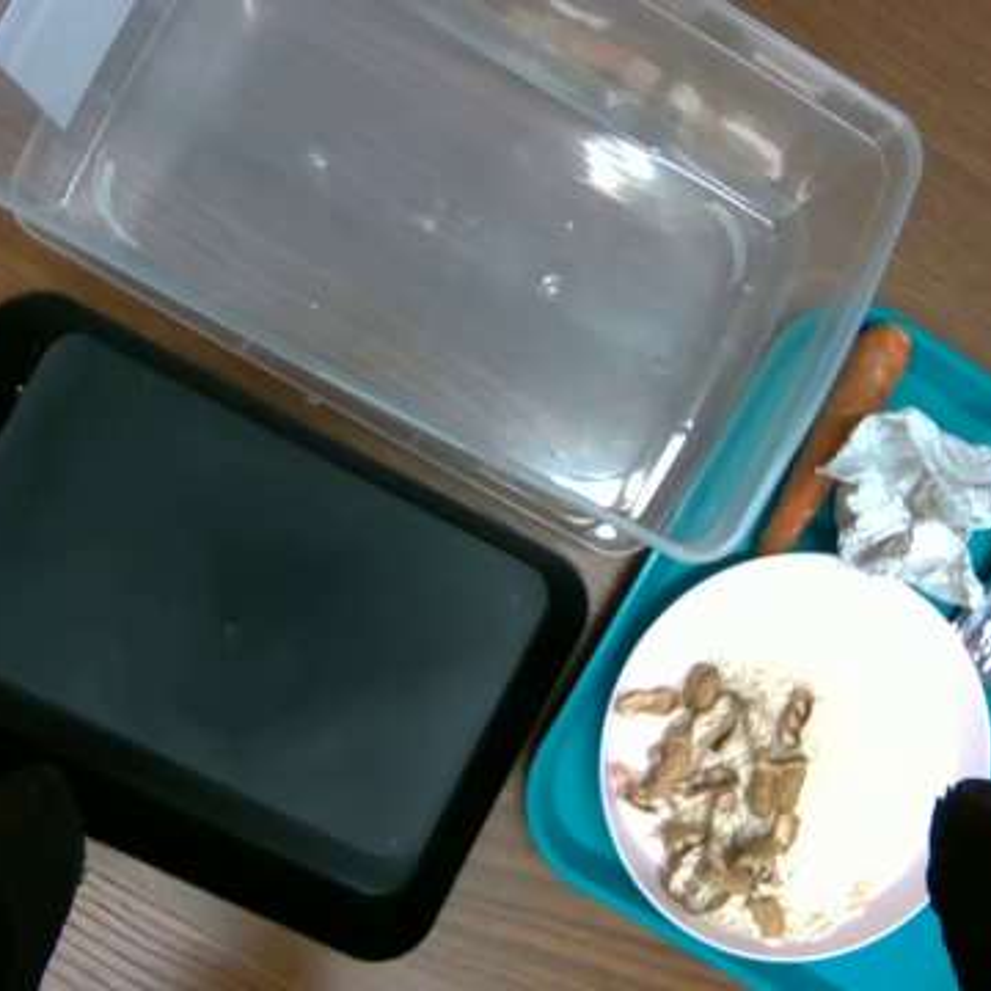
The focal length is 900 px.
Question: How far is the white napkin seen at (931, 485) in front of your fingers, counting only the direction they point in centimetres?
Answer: 28 centimetres

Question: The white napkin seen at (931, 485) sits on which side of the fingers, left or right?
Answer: Right

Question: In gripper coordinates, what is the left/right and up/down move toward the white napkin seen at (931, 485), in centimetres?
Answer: 18 centimetres right, 9 centimetres down

